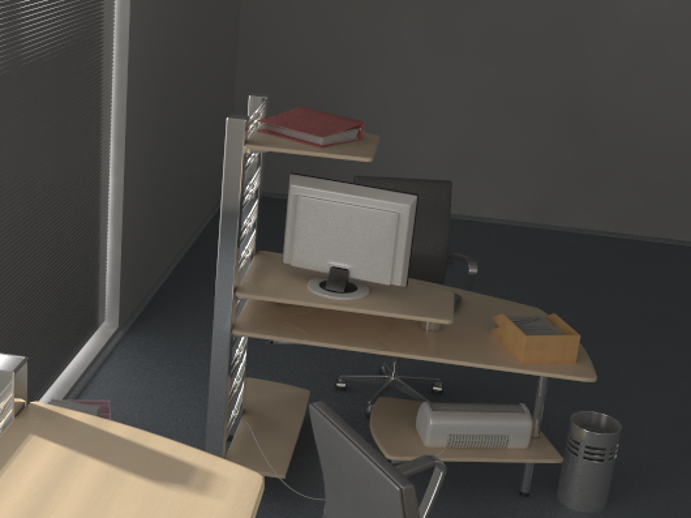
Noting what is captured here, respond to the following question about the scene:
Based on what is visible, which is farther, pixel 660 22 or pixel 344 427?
pixel 660 22

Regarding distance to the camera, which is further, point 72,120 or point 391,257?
point 72,120

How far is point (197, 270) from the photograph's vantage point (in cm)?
727

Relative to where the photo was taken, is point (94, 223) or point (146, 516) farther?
point (94, 223)

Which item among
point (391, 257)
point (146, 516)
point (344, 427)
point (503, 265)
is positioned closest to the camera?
point (146, 516)

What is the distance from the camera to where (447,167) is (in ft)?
29.1

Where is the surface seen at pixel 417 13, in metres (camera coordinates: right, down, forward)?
(0.52, -1.79, 8.54)

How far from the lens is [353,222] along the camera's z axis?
14.7ft

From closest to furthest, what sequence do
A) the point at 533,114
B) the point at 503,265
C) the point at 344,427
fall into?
the point at 344,427 < the point at 503,265 < the point at 533,114

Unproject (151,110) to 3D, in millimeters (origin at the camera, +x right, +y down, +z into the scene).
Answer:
(-1065, -818, 6304)

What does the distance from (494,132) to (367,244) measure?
14.7 feet

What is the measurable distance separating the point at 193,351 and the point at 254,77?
3.32 metres

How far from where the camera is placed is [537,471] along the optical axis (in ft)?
17.1

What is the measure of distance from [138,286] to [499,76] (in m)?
3.48

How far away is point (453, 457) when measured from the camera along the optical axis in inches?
183

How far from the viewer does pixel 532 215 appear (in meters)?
8.92

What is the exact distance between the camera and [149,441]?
202 cm

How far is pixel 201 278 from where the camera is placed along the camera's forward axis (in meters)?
7.14

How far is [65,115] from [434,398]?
2281 millimetres

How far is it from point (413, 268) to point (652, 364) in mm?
1665

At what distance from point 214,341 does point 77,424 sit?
8.07 feet

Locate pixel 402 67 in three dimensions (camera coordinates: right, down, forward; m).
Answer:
(0.42, -1.43, 8.67)

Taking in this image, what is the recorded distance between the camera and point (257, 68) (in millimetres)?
8778
